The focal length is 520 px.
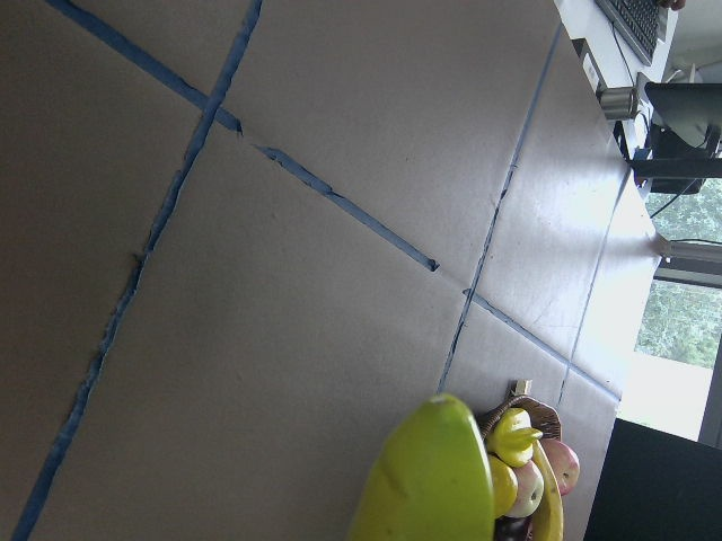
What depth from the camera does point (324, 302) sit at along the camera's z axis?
453 mm

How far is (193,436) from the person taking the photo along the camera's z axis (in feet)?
1.23

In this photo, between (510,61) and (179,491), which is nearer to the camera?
(179,491)

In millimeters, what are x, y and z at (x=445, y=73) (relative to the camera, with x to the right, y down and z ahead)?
(84, -202, 531)

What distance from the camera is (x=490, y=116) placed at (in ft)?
2.00

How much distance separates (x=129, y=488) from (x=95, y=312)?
12.3cm

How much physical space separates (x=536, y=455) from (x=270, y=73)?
608mm

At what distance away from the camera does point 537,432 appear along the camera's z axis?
0.68 meters

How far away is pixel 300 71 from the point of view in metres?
0.40

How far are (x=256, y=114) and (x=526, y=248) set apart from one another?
0.48 m

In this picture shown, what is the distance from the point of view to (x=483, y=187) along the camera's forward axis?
0.62m

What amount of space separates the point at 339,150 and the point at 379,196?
6.7 centimetres

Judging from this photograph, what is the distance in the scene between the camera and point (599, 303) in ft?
3.29

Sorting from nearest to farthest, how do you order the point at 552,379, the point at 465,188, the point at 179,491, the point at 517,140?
the point at 179,491 < the point at 465,188 < the point at 517,140 < the point at 552,379

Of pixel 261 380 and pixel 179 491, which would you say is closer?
pixel 179 491

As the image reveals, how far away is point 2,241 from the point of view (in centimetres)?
27.1

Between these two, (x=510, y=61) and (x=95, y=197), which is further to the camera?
(x=510, y=61)

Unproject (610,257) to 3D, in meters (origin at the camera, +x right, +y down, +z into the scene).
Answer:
(0.482, -0.031, 1.015)

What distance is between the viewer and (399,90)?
484 mm

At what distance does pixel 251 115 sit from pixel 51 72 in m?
0.13

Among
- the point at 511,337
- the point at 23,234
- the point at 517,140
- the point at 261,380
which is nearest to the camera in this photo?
the point at 23,234

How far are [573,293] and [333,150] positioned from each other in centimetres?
61.4

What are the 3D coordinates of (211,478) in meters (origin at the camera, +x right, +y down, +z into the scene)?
(-0.112, 0.154, 0.393)
